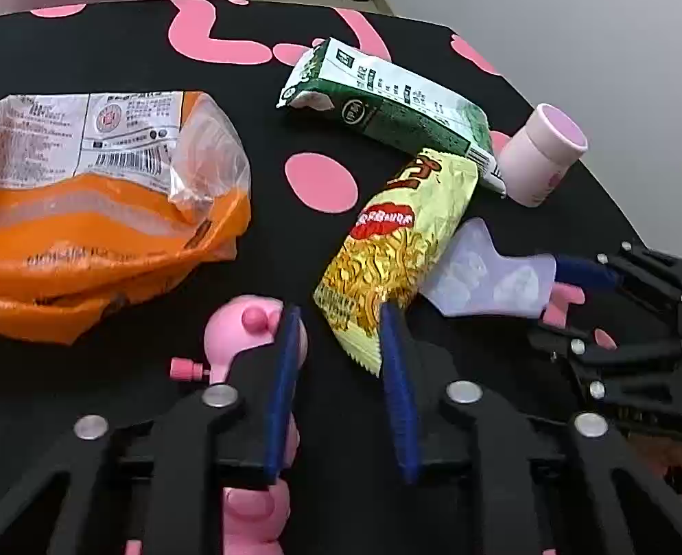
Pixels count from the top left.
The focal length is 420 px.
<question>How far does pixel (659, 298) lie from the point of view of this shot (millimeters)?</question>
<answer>194</answer>
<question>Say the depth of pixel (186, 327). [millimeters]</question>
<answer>164</answer>
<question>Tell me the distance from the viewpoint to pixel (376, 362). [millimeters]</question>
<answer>172</answer>
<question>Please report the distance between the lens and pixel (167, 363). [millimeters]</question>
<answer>154</answer>
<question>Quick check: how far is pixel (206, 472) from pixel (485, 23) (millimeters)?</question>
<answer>1214</answer>
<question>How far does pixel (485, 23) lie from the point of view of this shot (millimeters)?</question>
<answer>950</answer>
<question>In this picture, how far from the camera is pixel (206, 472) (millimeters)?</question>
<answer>61</answer>
